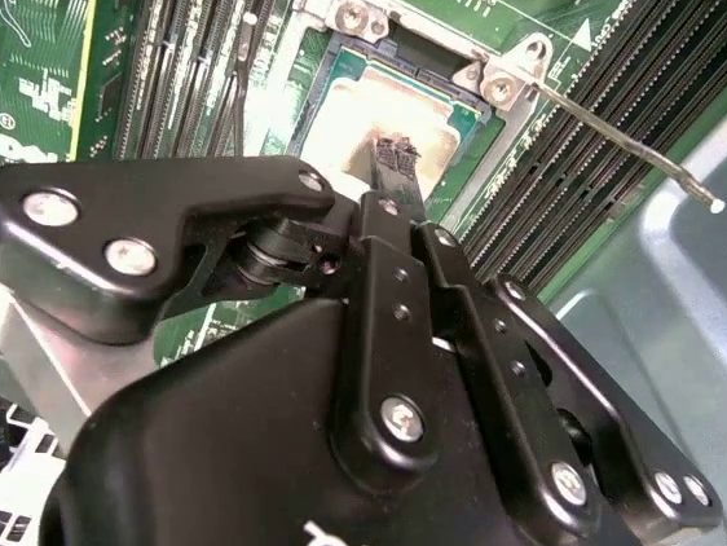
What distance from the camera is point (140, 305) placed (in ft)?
0.225

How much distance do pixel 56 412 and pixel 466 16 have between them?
13.2 centimetres

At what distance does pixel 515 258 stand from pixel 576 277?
0.084 feet

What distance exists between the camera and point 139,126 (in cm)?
15.4

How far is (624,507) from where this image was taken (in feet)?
0.305

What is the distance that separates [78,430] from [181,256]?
2.8 cm

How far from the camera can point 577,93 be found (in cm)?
15.0

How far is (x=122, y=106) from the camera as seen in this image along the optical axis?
0.149m

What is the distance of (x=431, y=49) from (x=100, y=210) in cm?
10.3

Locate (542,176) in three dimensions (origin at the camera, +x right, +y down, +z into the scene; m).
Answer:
(0.058, -0.031, 0.168)

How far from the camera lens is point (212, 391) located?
2.50 inches

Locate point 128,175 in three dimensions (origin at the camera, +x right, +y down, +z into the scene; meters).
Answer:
(-0.040, -0.016, 0.085)

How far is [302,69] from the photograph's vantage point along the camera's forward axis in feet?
0.480

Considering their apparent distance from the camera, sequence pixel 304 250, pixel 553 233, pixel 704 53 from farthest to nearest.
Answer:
pixel 553 233 > pixel 704 53 > pixel 304 250

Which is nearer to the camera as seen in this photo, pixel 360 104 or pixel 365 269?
pixel 365 269

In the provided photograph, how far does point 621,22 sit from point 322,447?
13.9cm

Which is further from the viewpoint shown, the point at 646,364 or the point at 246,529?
the point at 646,364

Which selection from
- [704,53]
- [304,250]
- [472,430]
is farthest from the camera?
[704,53]

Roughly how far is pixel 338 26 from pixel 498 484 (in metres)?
0.117

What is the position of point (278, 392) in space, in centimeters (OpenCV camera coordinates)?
(-1.1, 1.6, 6.9)

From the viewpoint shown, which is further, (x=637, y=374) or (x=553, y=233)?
(x=553, y=233)

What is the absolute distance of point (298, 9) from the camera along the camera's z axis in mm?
135

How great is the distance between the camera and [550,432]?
0.082 metres
